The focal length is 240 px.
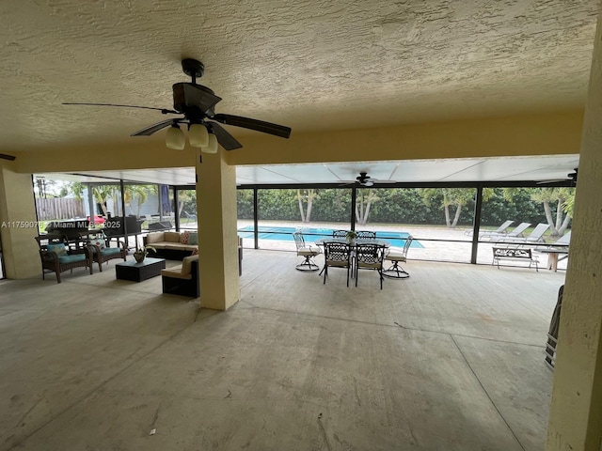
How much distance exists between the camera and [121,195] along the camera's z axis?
7.04 m

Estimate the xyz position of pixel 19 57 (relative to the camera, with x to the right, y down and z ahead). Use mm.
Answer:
(-1686, -1005, 1414)

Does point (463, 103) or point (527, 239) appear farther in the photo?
point (527, 239)

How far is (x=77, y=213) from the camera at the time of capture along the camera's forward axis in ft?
28.7

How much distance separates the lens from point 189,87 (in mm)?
1321

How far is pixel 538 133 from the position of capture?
2.31m

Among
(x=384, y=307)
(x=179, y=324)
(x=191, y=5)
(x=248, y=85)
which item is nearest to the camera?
(x=191, y=5)

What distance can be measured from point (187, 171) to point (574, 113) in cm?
588

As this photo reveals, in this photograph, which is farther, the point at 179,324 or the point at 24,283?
the point at 24,283

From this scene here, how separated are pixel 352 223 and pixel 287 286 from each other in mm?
3508

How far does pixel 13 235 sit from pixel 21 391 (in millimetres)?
4429

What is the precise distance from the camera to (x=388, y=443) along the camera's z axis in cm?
155

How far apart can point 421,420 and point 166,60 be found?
298cm

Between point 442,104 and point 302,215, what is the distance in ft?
30.0

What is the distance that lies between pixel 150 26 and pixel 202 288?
10.1ft

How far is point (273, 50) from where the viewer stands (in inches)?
52.8

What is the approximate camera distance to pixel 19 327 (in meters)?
2.90

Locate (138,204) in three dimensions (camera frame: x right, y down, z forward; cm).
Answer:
(-721, -94, 1050)

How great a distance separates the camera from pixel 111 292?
13.3ft

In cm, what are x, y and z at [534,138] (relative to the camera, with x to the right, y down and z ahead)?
(230, -86, 232)

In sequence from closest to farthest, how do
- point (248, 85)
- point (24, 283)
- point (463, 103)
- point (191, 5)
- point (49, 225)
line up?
point (191, 5) → point (248, 85) → point (463, 103) → point (24, 283) → point (49, 225)

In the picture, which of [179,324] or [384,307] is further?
[384,307]

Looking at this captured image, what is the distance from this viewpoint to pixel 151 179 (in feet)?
23.7
